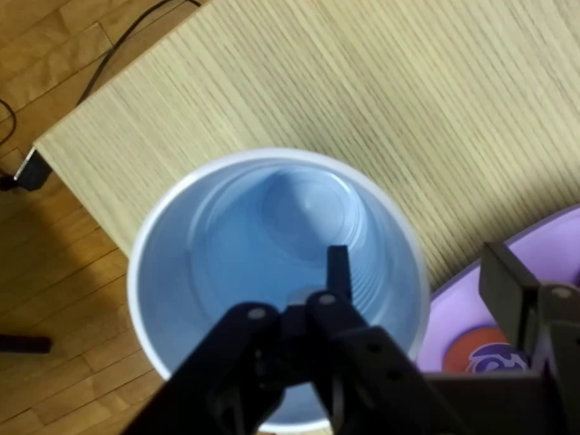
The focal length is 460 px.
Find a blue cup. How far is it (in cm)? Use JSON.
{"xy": [243, 226], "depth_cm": 22.1}
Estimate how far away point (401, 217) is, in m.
0.132
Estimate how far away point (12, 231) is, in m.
1.039
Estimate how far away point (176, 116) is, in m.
0.244
